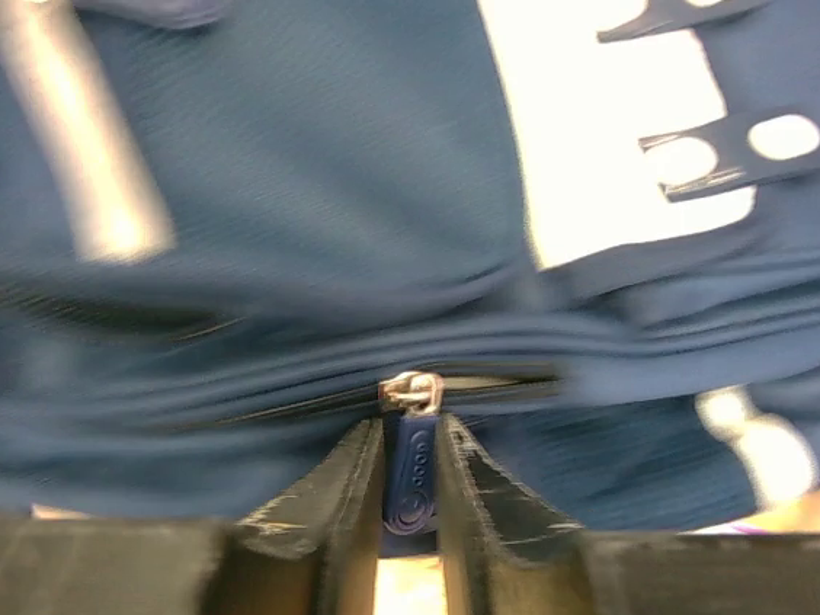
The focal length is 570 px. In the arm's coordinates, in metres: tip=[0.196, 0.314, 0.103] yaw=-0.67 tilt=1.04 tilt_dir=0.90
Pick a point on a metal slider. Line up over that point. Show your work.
Metal slider: pixel (412, 390)
Spot straight below the gripper: (407, 426)
Gap right in the image ~ 0.002 m
Gap up in the image ~ 0.009 m
Image right, in the arm's axes = (cos(yaw), sin(yaw)) = (cos(-0.67), sin(-0.67)) = (0.784, -0.621)
Image up, in the arm's axes = (-sin(yaw), cos(yaw)) = (0.621, 0.784)
Move = gap right * image right + gap up * image up = 0.002 * (0.784, -0.621) + 0.009 * (0.621, 0.784) = (0.007, 0.006) m
Goal = tip + move = (0.196, 0.314) + (0.007, 0.006) = (0.203, 0.320) m
Length of the move = sqrt(0.007**2 + 0.006**2) = 0.009 m
Lined up before the move (within 0.02 m)? 0.009 < 0.02, so yes
